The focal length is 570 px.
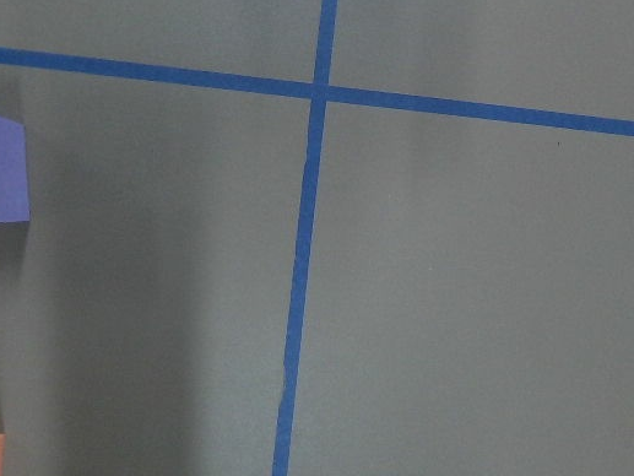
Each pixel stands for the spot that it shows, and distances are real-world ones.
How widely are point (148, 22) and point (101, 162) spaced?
0.10m

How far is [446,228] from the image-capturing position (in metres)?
0.38

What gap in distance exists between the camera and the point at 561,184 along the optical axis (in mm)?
386

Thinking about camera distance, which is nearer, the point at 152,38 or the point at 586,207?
the point at 152,38

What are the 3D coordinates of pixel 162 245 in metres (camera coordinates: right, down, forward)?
(-0.100, 0.005, 0.368)

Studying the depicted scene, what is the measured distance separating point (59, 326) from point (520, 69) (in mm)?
349

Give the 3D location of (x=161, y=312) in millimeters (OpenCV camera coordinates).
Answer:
(-101, 48, 370)

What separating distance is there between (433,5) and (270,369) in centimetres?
26.6

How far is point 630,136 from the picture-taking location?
388mm

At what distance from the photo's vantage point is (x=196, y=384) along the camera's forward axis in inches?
14.70

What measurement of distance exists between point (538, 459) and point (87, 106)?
0.38 meters

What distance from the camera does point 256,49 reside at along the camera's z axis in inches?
14.46

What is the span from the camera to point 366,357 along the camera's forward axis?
38.1 centimetres

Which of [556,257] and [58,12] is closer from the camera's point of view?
[58,12]

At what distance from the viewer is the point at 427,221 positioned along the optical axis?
14.97 inches

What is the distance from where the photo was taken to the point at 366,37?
1.220 ft

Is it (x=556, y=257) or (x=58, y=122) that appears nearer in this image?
(x=58, y=122)

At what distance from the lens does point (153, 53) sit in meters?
0.36

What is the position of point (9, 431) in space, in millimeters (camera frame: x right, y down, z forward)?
(-198, 124, 366)

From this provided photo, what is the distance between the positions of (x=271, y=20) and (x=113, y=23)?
10.1 cm

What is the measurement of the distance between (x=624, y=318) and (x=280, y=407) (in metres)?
0.25
